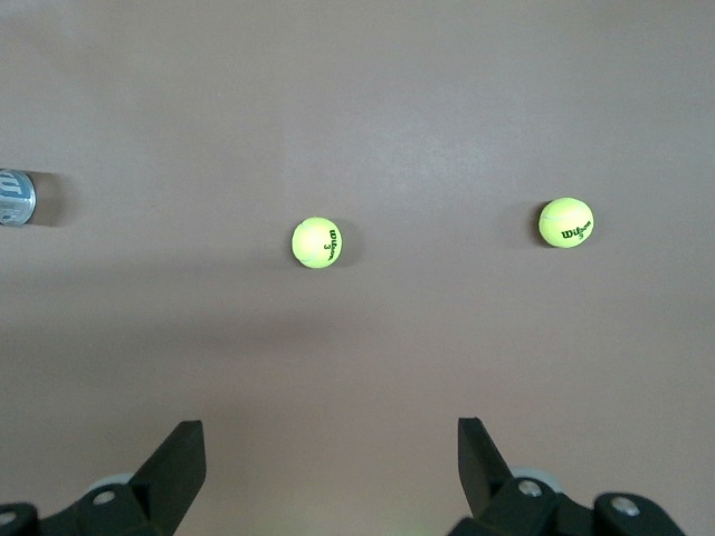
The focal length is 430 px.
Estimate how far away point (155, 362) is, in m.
0.644
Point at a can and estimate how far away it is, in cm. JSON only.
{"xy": [18, 200], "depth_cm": 56.2}
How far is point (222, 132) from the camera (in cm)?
59.6
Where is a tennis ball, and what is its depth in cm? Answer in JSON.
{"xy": [316, 237], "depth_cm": 55.8}
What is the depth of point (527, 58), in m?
0.587
